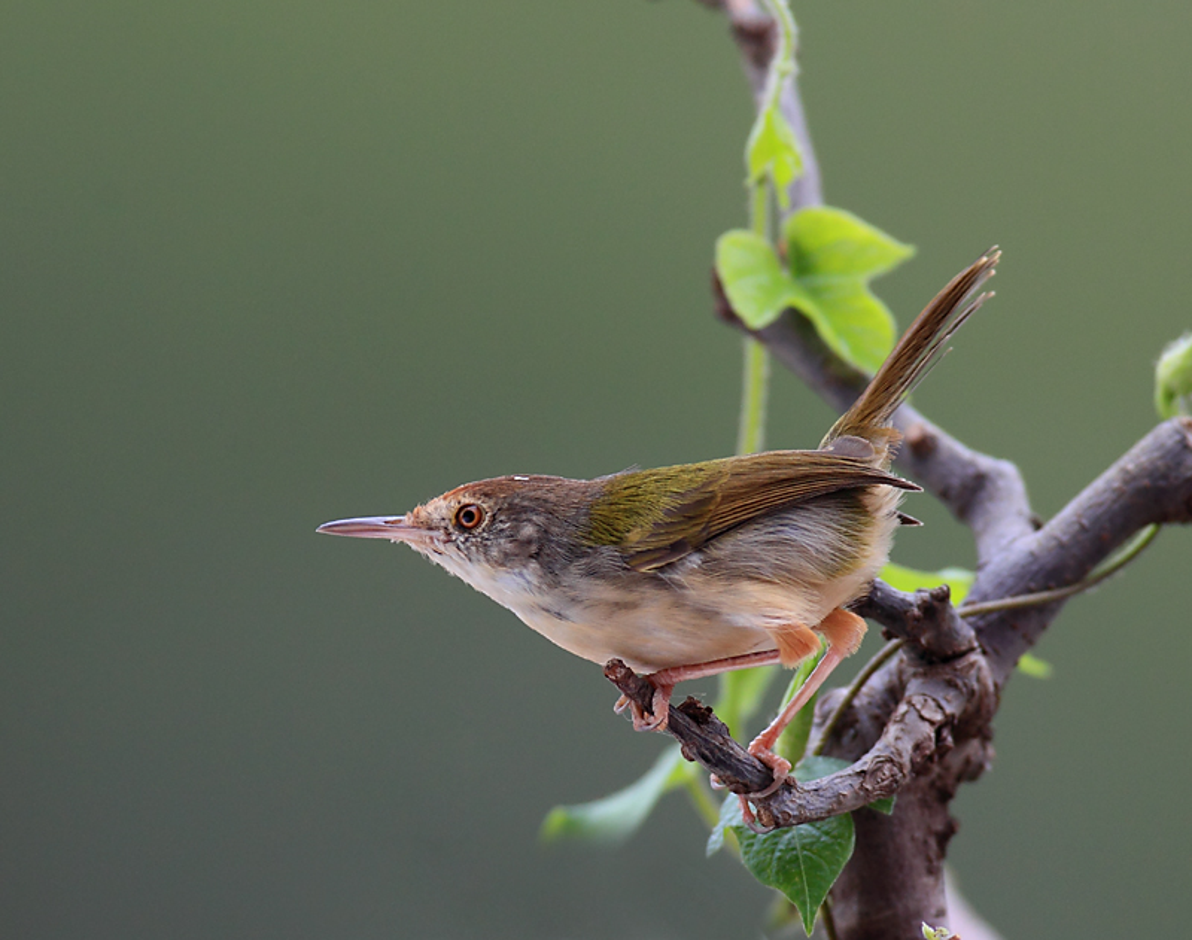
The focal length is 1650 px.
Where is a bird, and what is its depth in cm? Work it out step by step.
Pixel: (699, 545)
Endpoints: (318, 528), (914, 486)
Size in pixels = √((914 - 318)² + (528 - 486)²) = 597 px
Real size ≈ 8.6 cm
Distance from the camera = focal length · real size / size in pixels = 1650 · 8.6 / 597 = 23.8 cm
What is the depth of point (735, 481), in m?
0.24
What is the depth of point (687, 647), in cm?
22.9
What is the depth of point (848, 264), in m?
0.32
